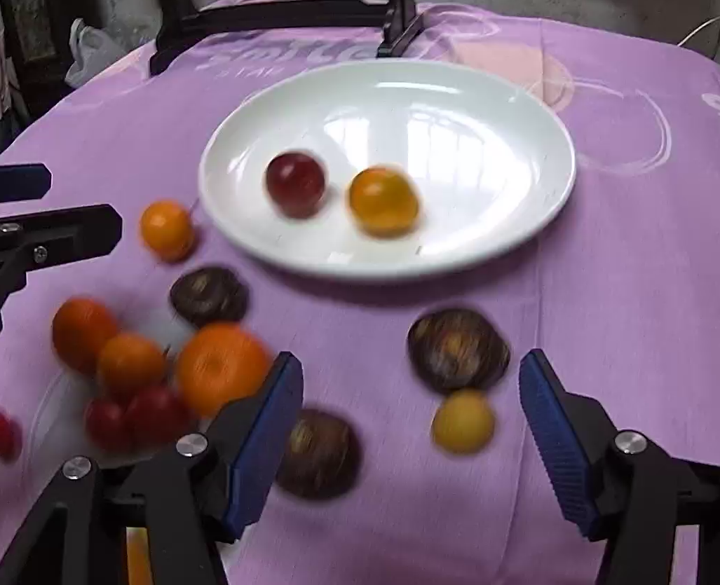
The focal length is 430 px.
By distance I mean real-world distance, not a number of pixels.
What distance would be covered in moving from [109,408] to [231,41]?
0.533 metres

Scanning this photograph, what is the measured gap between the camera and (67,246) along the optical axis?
11.6cm

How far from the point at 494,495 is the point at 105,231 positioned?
0.595 feet

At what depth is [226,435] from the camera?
8.6 cm

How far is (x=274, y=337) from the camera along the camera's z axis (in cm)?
22.2

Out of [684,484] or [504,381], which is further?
[504,381]

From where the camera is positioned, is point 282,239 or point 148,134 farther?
point 148,134

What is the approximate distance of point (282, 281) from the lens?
24.4 centimetres

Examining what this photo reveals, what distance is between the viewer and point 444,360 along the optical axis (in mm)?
183

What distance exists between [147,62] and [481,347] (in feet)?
2.014

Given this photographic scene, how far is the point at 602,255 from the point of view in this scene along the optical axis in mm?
221

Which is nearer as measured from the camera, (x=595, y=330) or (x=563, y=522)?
(x=563, y=522)

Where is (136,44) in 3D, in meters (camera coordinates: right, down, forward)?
(-0.817, -0.827, 1.178)

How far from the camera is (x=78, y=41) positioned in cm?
91.1

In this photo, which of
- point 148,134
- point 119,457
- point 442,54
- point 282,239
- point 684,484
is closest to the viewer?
point 684,484

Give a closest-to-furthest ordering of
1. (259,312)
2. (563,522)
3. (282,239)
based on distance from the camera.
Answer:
(563,522), (259,312), (282,239)

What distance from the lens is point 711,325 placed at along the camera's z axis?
0.180 m

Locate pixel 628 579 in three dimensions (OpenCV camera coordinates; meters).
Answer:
(0.035, 0.042, 0.042)

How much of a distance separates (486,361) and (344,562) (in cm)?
10.6

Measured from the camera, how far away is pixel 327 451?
16.2 cm

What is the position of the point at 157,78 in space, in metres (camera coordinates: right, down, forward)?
(-0.275, -0.268, 0.471)

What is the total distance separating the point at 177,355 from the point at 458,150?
0.233 metres

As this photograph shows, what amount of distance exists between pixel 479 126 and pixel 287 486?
285mm
